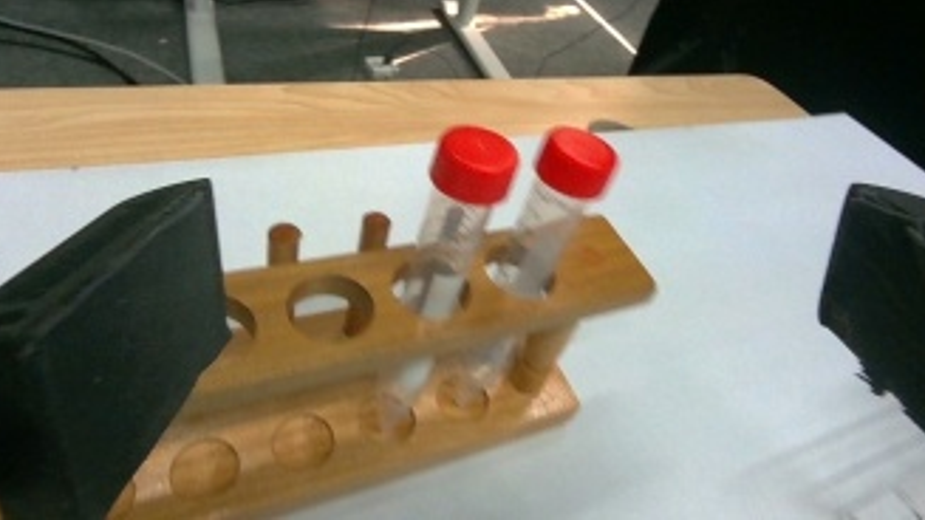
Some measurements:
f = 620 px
### Quick check: width of the bright red cap at (473, 165)? A rough figure will do. Reply in plain English.
Somewhere near 2cm.

